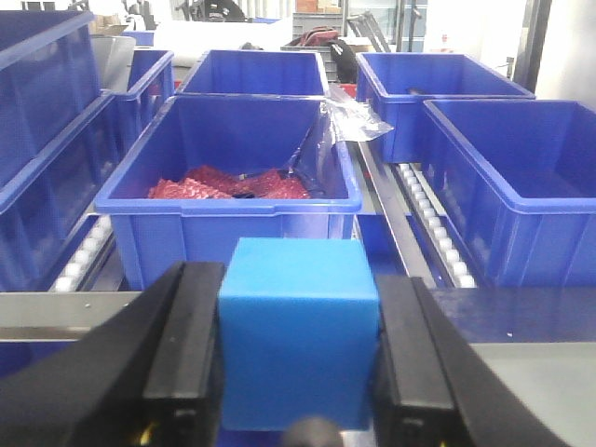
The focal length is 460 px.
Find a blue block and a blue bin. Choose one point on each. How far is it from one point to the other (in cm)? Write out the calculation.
Blue block: at (298, 325), depth ≈ 9.9 cm
Blue bin: at (234, 200), depth ≈ 59.5 cm
Difference across the image ≈ 7.6 cm
Depth difference = 59.5 - 9.9 = 49.6 cm
Straight-line distance = sqrt(difference across the image^2 + depth difference^2) = sqrt(7.6^2 + 49.6^2) = 50.2 cm
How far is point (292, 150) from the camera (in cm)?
101.4
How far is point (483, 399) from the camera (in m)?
0.074
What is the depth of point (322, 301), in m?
0.096
